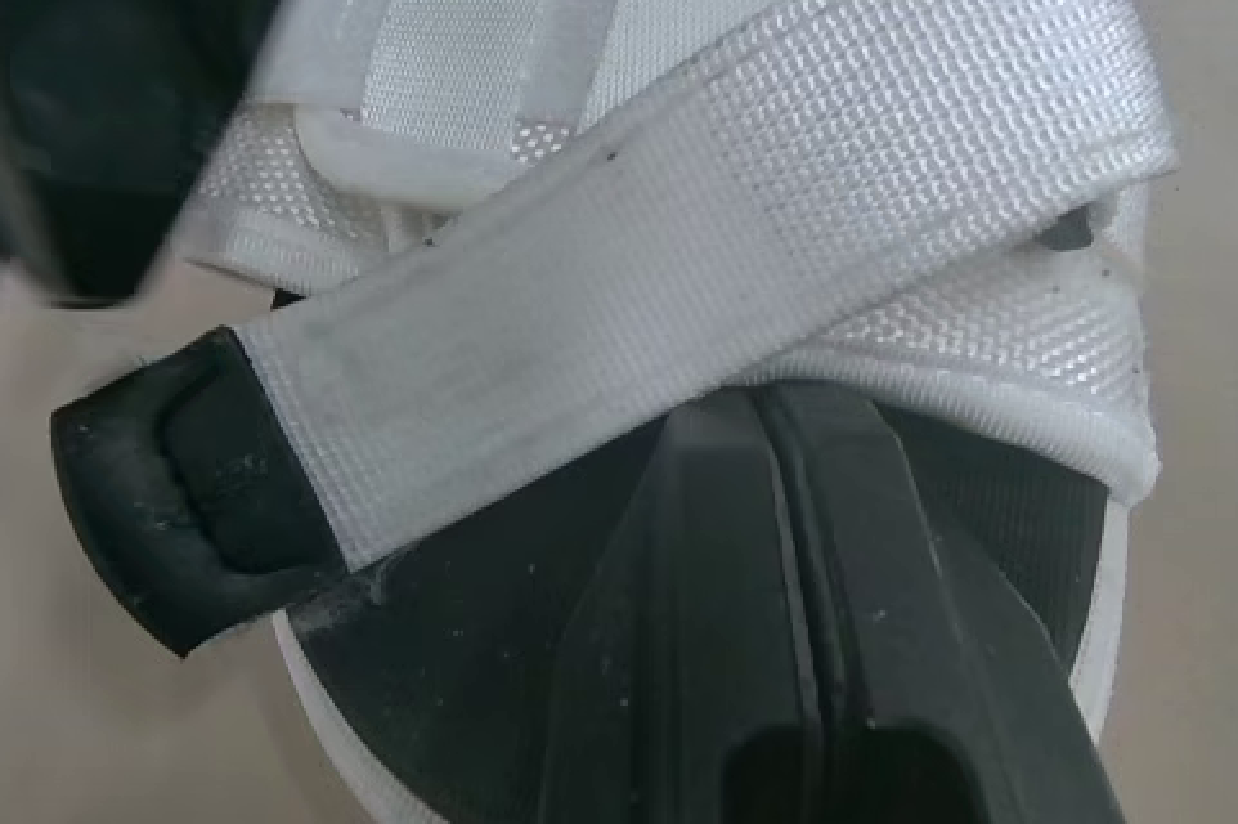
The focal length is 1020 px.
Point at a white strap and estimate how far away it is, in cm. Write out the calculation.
Position in the image: (945, 93)
Edge pixels: (283, 426), (1130, 6)
Span in the image = sqrt((1130 - 283)^2 + (426 - 6)^2) = 945 px
True span: about 7.5 cm
Depth = focal length * true span / span in the image = 1020 * 7.5 / 945 = 8.1 cm
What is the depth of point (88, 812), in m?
0.091
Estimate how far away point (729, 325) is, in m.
0.079
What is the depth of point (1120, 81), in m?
0.079
